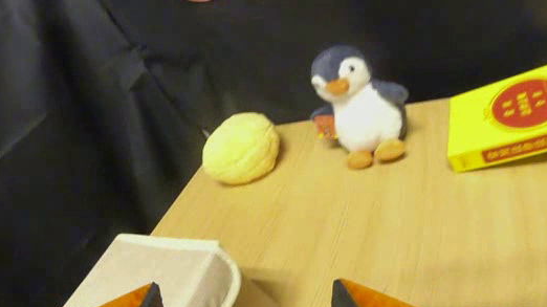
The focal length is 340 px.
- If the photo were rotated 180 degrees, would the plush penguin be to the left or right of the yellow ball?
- left
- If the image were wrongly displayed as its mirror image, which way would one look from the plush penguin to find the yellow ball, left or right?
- right
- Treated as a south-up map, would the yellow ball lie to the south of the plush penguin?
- no
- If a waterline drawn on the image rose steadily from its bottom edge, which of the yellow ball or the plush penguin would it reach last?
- the plush penguin
